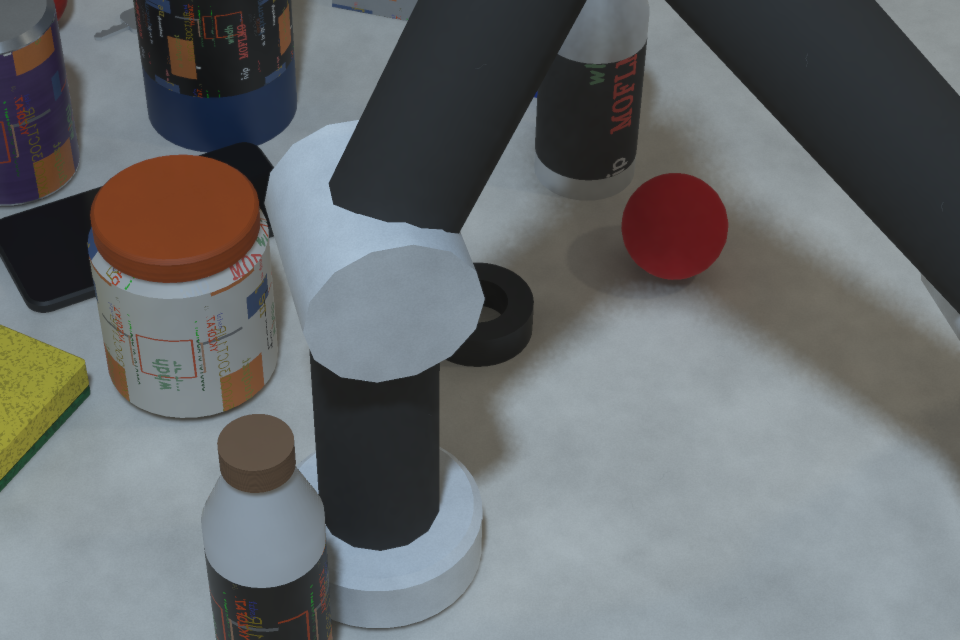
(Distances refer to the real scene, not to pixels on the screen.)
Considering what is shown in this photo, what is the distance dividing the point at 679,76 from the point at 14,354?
1.452 feet

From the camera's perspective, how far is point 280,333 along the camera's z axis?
1010 millimetres

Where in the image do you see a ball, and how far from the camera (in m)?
[674,226], 1.004 m

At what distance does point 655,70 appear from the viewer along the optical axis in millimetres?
1176

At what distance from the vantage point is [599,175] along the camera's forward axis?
3.533 ft

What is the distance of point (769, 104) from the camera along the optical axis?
2.300 ft

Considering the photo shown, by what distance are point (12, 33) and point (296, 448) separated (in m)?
0.27

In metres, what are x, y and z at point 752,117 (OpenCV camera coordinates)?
(0.161, -0.120, 1.145)

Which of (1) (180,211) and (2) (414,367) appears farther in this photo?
(1) (180,211)

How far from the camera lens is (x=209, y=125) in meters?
1.10

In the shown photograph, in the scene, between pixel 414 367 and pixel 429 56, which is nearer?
pixel 429 56

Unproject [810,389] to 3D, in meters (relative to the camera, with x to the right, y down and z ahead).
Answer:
(0.168, 0.035, 0.987)

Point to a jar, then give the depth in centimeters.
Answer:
(183,285), 90.1 centimeters

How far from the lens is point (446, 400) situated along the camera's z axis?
3.206 feet

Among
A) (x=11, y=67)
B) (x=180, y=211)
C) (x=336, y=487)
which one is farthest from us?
(x=11, y=67)

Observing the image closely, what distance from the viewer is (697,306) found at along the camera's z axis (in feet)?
3.38

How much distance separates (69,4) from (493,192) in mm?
318

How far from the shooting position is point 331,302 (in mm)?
733

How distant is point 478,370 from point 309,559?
232 millimetres
